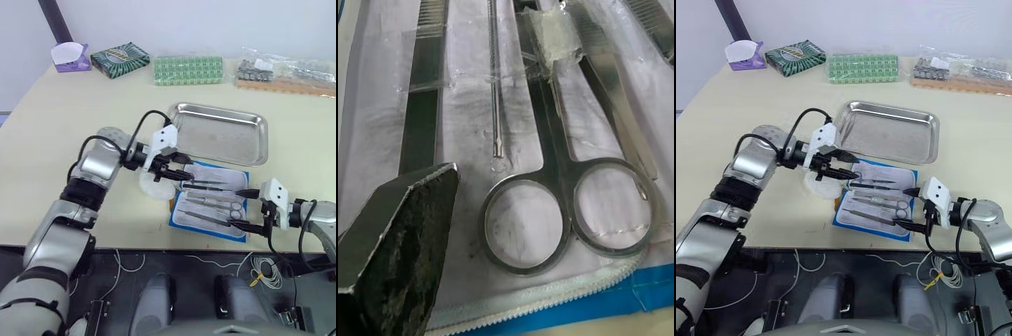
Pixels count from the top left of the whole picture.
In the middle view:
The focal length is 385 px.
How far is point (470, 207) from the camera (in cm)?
10.3
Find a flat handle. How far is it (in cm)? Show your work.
Location: (426, 66)
Opposite edges: (413, 57), (443, 61)
Span in pixels = √((443 - 413)² + (61 - 57)²) = 30 px
Actual span ≈ 1.1 cm
Depth = focal length × actual span / span in pixels = 385 × 1.1 / 30 = 14.1 cm
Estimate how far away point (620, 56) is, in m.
0.127
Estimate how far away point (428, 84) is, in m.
0.124
